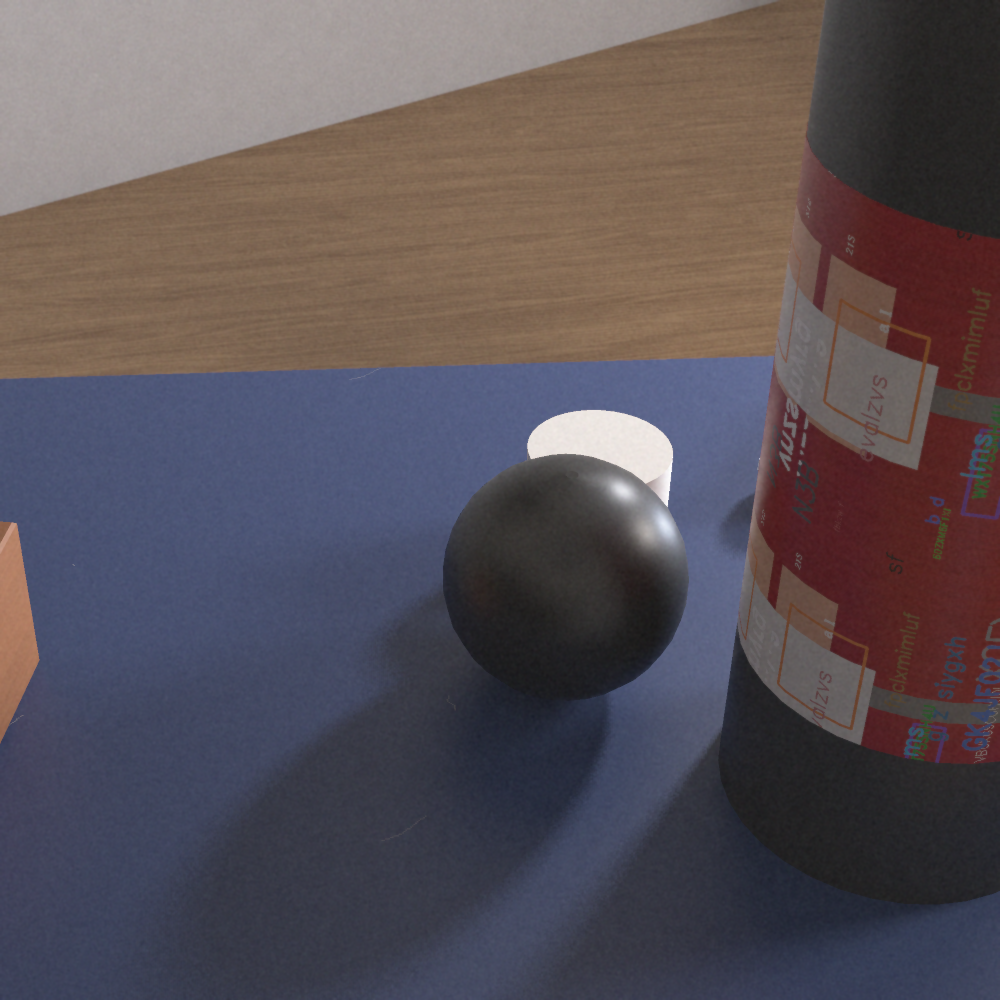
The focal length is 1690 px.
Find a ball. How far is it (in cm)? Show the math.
Pixel: (565, 577)
Edges: (566, 454), (566, 700)
Apparent size = 700 - 454 = 246 px
Real size ~ 5.5 cm
Depth = focal length * real size / apparent size = 1690 * 5.5 / 246 = 37.8 cm
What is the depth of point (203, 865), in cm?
35.3
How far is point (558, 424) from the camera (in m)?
0.439
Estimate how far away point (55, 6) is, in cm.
365.1
